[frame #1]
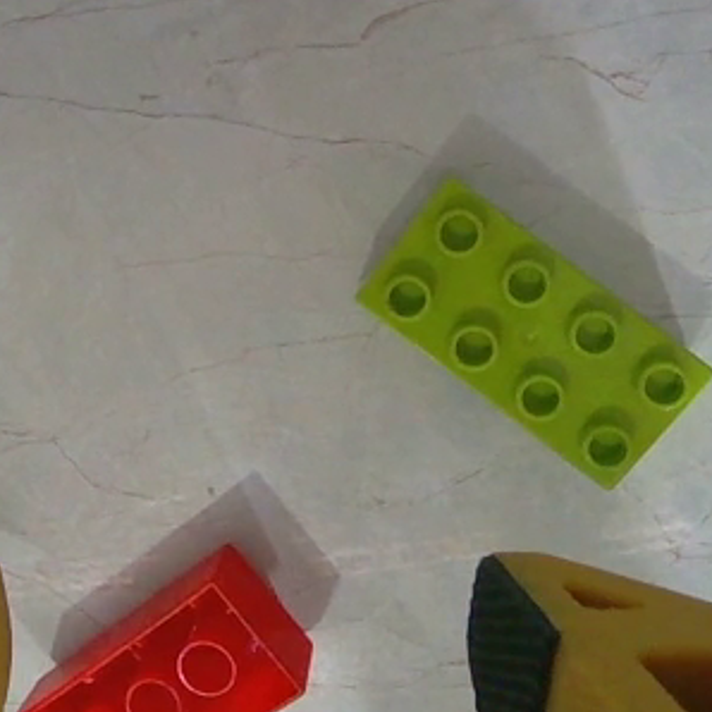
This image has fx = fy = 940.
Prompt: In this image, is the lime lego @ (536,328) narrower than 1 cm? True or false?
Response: False

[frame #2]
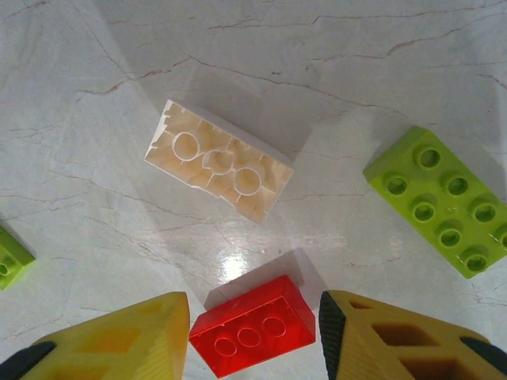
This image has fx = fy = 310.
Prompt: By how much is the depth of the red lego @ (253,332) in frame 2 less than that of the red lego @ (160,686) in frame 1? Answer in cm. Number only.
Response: 4.3

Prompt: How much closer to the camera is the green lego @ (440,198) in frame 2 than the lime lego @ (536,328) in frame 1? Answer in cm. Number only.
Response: 5.6

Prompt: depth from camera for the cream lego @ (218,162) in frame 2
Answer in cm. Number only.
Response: 14.6

